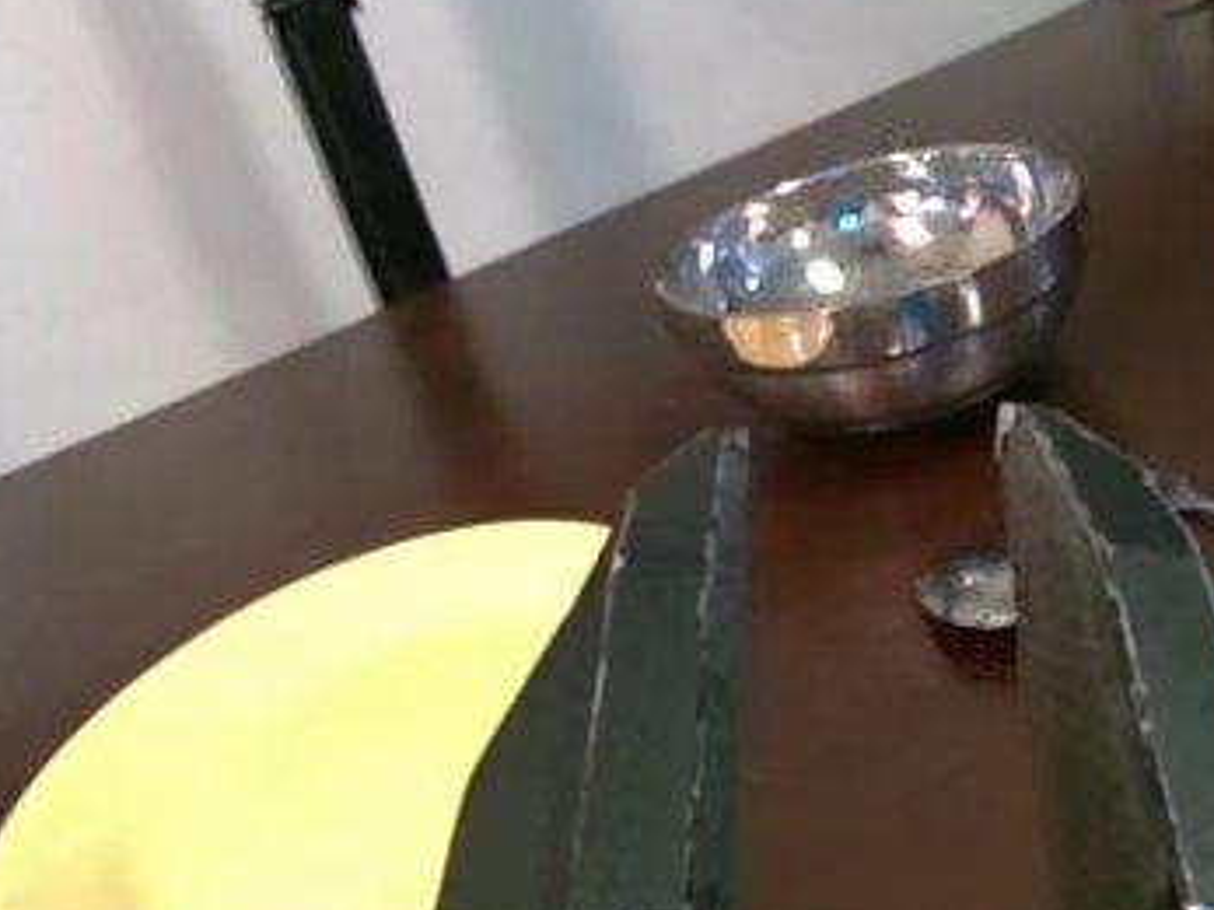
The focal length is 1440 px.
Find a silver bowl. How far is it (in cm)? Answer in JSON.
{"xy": [809, 323], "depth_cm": 46.9}
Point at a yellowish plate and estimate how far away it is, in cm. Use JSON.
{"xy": [243, 820], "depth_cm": 39.7}
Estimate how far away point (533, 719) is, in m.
0.08
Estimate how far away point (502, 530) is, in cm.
47.9
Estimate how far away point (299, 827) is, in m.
0.39
